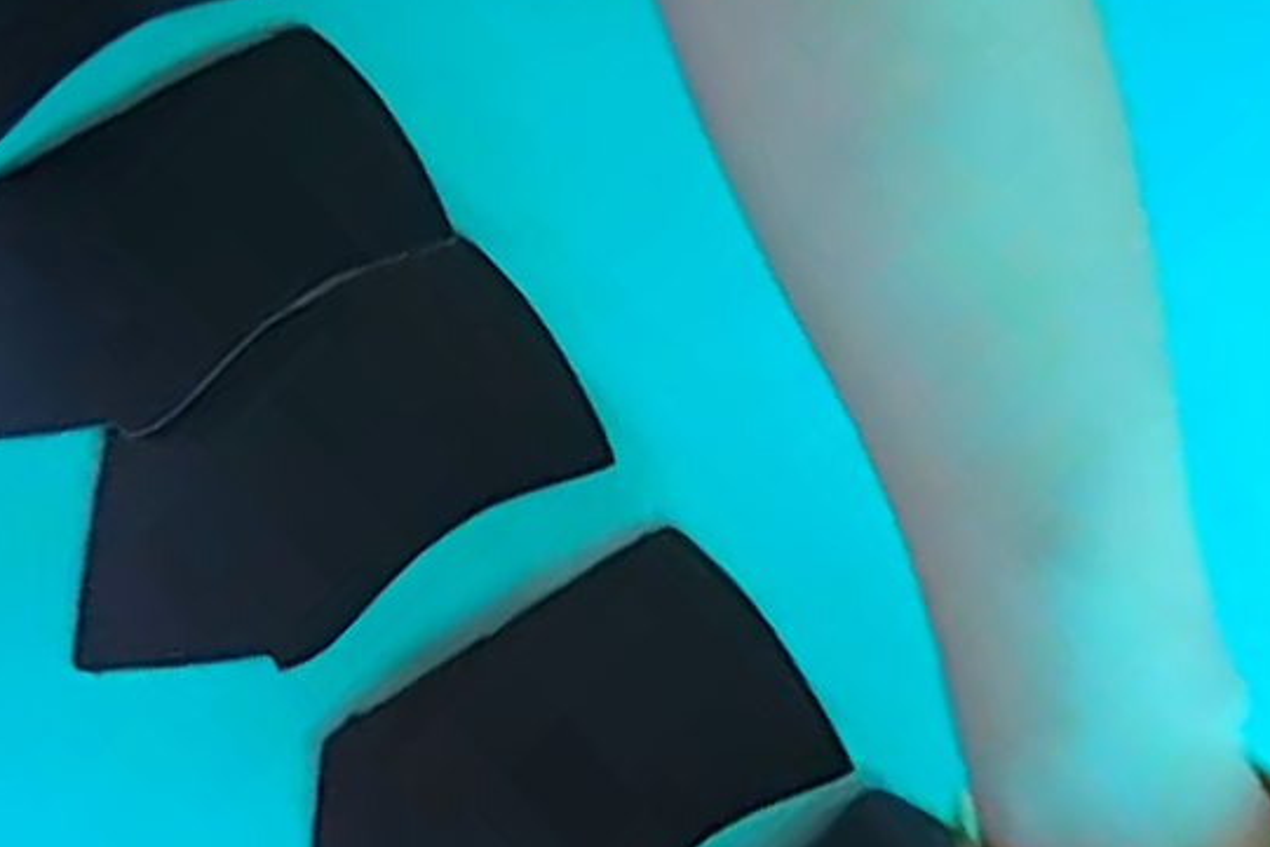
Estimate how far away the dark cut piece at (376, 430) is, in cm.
38.1
